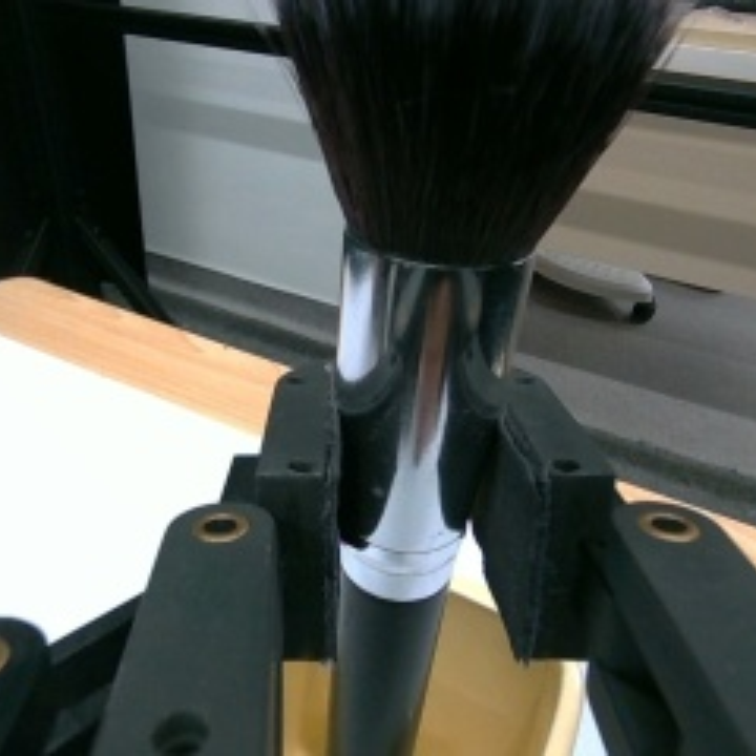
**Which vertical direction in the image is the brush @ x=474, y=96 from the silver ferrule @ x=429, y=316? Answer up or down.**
up

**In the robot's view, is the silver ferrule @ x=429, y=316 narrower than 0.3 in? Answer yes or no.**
no

